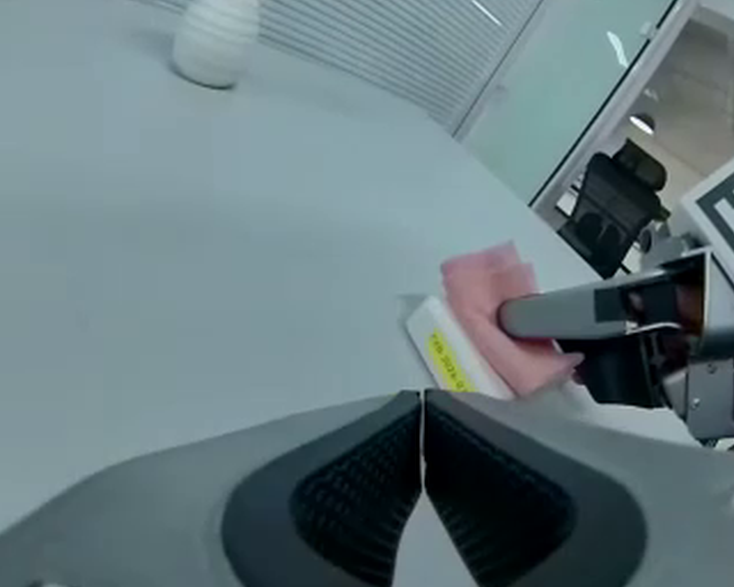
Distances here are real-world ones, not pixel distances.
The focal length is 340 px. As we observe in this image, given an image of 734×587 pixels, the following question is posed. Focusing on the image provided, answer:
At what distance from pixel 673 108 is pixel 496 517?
5602mm

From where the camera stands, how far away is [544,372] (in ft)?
0.666

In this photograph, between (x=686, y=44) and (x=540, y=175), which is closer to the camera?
(x=540, y=175)

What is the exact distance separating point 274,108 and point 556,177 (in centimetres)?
184.8

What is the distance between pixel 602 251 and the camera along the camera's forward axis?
1525mm

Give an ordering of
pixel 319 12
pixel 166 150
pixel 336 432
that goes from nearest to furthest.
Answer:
pixel 336 432 → pixel 166 150 → pixel 319 12

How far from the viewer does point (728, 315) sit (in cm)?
12.1

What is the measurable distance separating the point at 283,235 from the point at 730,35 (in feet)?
8.666

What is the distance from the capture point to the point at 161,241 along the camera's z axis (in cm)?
20.1

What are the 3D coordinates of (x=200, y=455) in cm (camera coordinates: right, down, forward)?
(-3.7, 3.7, 7.5)

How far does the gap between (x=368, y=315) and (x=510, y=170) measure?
2.055 meters

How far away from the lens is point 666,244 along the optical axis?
169 millimetres

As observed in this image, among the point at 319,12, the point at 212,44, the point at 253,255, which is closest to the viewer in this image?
the point at 253,255

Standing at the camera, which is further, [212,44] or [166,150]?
[212,44]

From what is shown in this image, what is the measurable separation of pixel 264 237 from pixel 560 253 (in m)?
0.516

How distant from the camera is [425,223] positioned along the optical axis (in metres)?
0.382

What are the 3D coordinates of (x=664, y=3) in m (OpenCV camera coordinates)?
(1.608, -1.548, 1.033)

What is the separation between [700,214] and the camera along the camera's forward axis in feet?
0.424

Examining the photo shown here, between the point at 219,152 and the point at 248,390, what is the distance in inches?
8.88

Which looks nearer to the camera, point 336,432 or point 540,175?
point 336,432

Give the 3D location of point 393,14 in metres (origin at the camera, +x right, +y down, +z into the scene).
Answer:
(0.046, -0.751, 0.751)

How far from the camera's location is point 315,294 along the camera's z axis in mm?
232

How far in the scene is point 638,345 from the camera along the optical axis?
0.625ft
